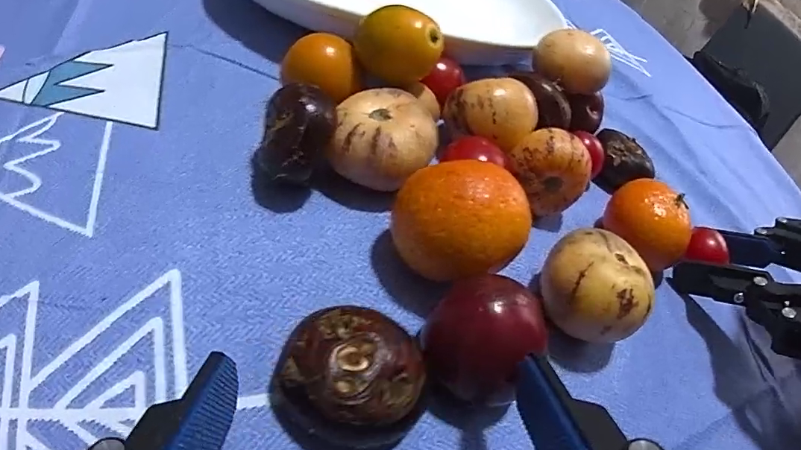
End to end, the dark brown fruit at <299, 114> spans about four centimetres.
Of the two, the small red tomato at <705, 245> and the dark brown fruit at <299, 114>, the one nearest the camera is the dark brown fruit.
